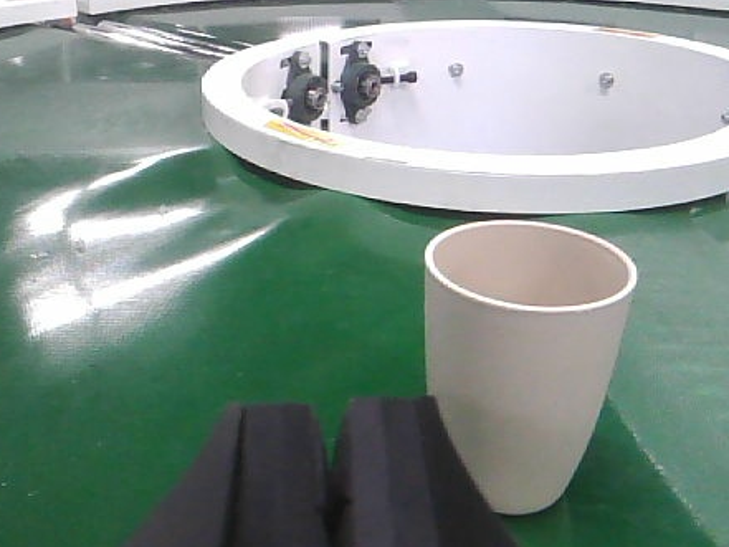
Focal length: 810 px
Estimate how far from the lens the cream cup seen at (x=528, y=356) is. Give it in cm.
28.8 centimeters.
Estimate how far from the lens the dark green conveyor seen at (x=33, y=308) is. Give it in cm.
46.7 centimeters.
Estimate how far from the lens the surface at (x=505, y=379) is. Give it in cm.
29.5 centimeters.
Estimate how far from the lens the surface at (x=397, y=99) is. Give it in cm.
110.0 centimeters.
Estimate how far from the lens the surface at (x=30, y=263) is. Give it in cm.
51.6 centimeters.
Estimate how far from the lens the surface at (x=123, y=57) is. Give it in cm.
106.2 centimeters.
